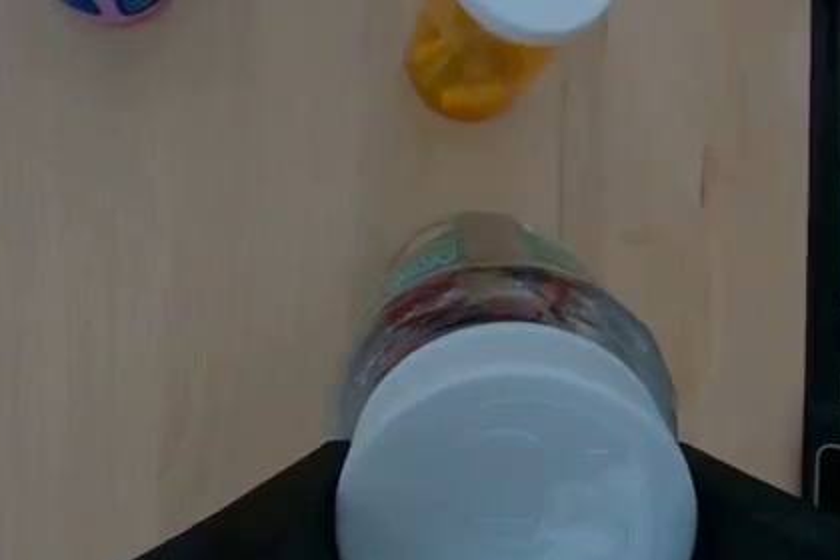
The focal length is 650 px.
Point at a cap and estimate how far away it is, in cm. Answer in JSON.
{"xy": [517, 503], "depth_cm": 8.7}
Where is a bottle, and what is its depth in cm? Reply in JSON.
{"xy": [481, 49], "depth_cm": 16.9}
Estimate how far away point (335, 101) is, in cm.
20.7
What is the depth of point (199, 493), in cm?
19.6
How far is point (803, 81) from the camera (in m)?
0.301
